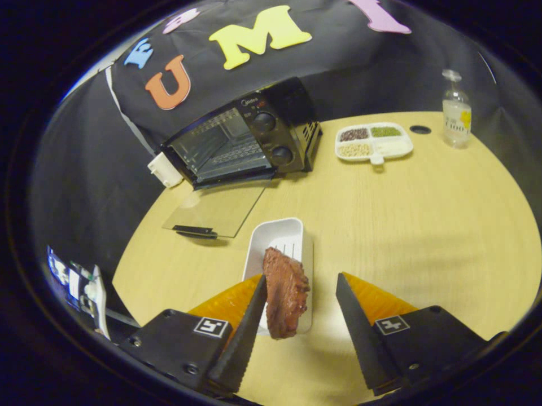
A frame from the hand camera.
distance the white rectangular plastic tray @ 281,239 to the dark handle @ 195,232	17.3 cm
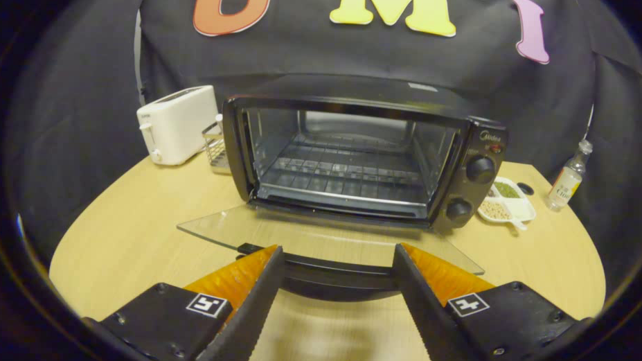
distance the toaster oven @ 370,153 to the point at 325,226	19.8 cm
